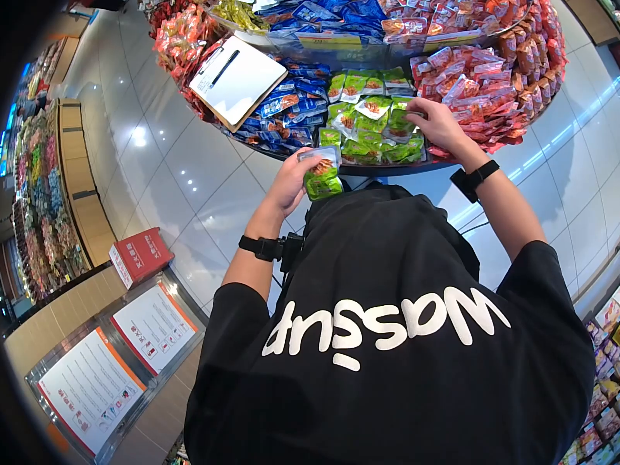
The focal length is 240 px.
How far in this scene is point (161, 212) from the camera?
1.79 meters

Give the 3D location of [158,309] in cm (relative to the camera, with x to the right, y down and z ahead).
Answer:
(-122.0, 58.5, 153.4)

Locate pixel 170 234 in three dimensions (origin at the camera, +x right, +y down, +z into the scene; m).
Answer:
(-1.201, 0.020, 1.794)

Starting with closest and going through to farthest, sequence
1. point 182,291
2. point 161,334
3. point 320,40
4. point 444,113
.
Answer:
point 444,113, point 320,40, point 161,334, point 182,291

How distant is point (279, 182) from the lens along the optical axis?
0.38 metres

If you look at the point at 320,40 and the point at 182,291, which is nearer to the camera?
the point at 320,40

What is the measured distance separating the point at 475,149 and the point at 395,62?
0.36m

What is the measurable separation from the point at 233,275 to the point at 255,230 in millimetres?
83

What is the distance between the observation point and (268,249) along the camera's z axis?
0.40m

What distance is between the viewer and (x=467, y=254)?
374 mm

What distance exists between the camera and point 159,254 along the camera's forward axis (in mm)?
1668

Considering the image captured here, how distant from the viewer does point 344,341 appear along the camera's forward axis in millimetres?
192

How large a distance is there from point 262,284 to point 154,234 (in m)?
1.84

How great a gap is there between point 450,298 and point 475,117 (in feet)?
1.60

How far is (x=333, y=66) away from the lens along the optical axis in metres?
0.55

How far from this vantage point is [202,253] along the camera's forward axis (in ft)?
5.58

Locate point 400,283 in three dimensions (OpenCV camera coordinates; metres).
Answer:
(0.100, 0.058, 0.249)

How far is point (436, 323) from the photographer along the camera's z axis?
0.18 m

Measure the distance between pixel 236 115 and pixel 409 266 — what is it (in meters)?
0.57

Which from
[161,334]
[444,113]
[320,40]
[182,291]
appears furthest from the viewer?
[182,291]

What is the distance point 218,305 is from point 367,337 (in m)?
0.27

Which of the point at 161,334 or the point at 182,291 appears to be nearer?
the point at 161,334
